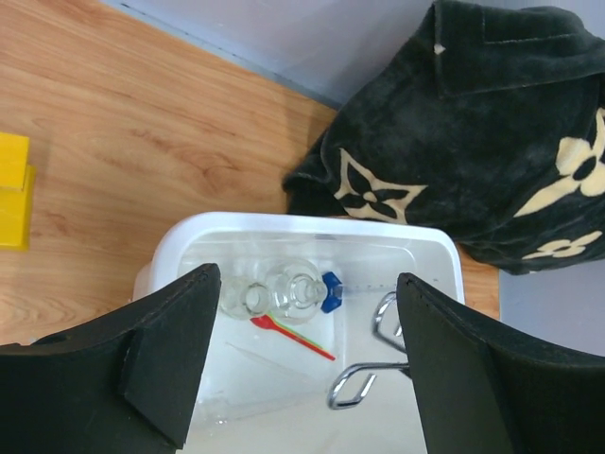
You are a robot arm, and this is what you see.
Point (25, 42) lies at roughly 34.6 cm from the camera.
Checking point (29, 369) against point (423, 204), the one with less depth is point (29, 369).
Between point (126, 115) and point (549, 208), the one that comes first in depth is point (126, 115).
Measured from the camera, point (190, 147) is 43.0 cm away.
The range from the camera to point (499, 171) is 41.4 cm.
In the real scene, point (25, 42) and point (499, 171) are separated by 50.1 cm, point to point.
